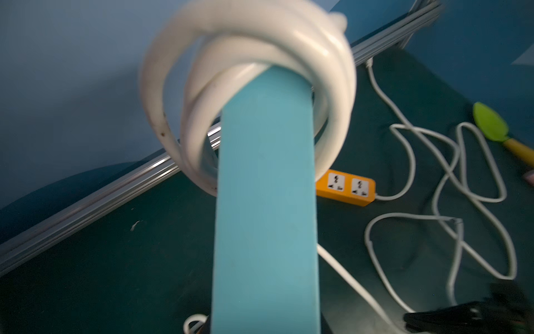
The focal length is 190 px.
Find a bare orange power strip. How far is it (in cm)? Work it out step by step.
Pixel: (340, 186)
Endpoints: (342, 201), (349, 174)
Span in pixels = sqrt((349 - 342)**2 + (201 - 174)**2) = 28 px
Physical span ~ 5.5 cm
Depth = focal length * physical span / span in pixels = 190 * 5.5 / 28 = 37.3 cm
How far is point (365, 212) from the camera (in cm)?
39.8
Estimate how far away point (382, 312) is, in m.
0.336
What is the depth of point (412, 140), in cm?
45.9
